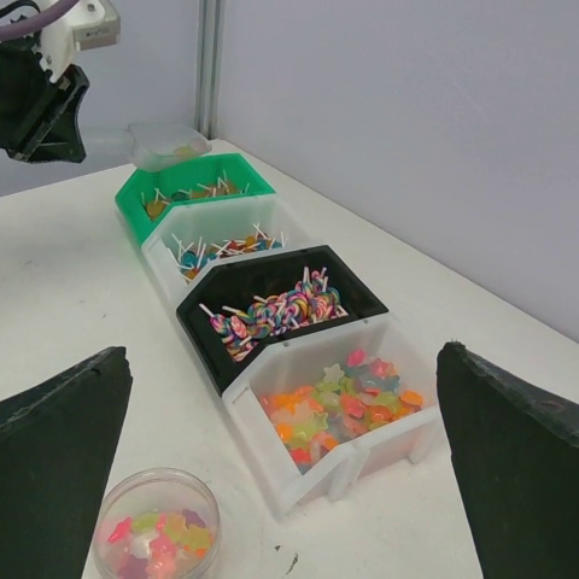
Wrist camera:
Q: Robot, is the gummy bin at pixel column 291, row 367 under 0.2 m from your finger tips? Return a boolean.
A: false
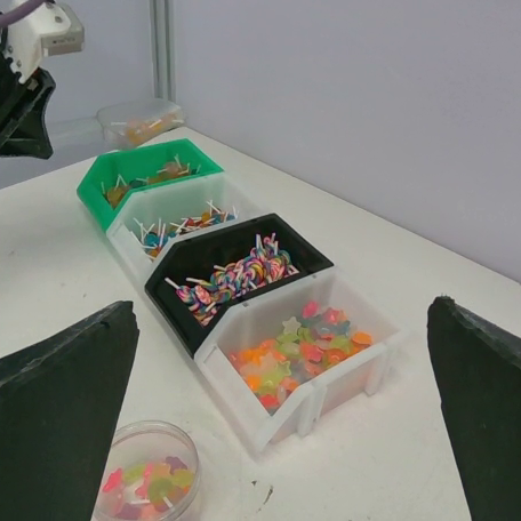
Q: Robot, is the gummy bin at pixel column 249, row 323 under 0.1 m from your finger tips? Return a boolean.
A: false
